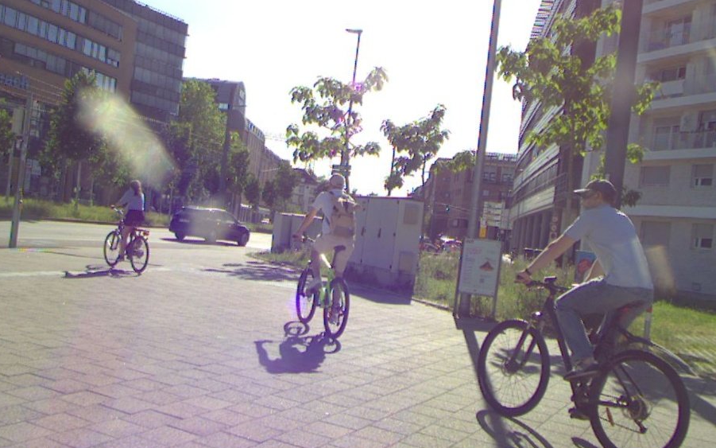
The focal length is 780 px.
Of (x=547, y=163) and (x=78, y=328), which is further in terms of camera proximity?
(x=547, y=163)

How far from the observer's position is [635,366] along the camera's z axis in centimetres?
544

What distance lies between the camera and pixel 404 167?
31764 mm

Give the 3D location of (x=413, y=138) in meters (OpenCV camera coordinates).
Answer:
(2.20, -3.37, 32.43)

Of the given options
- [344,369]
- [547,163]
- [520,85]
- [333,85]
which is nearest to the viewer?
[344,369]

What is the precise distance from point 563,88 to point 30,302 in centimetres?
1045

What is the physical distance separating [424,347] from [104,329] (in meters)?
3.61

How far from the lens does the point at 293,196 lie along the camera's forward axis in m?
69.2

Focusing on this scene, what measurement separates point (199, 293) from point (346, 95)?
1222 centimetres

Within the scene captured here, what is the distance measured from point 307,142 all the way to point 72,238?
27.0ft

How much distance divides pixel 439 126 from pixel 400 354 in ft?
80.3

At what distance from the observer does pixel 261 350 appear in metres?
7.74

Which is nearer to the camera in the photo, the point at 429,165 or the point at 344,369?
the point at 344,369

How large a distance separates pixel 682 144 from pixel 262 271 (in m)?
32.4

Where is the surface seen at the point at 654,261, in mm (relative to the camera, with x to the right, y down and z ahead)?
(1948, 241, 5357)

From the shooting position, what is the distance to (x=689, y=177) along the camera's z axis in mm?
43307

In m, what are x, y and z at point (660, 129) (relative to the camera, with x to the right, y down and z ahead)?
(17.37, -5.26, 46.86)

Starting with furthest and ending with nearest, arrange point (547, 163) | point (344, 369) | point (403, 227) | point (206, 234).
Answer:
point (547, 163), point (206, 234), point (403, 227), point (344, 369)

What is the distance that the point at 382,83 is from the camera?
24.8 meters

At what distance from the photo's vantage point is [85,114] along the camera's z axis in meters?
34.6

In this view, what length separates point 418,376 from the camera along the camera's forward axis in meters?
7.41

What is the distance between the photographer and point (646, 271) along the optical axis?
533 cm

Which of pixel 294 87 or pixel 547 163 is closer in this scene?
pixel 294 87
